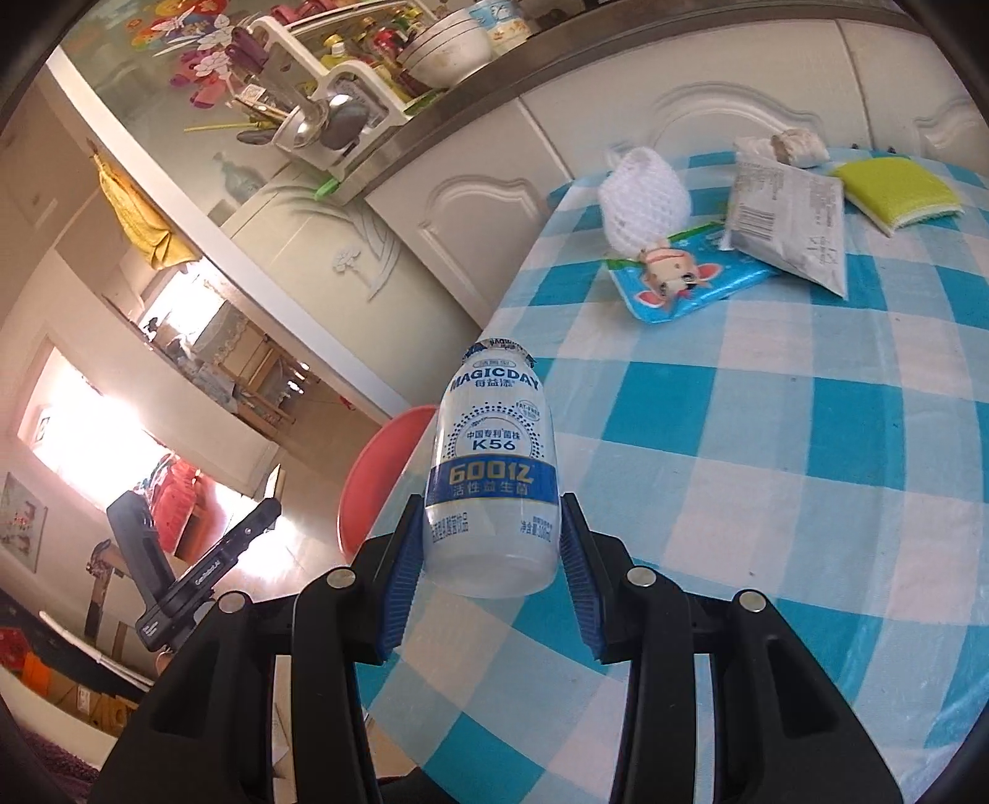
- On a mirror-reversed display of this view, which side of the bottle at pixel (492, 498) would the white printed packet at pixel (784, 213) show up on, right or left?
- left
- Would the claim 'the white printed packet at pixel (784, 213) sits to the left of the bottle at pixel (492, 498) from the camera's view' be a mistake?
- yes
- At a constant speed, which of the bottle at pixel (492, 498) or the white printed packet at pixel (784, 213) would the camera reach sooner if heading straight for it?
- the bottle
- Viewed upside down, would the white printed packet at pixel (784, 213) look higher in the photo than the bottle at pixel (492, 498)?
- no
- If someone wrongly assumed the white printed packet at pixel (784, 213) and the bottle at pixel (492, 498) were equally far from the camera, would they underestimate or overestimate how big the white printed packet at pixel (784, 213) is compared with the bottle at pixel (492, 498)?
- underestimate
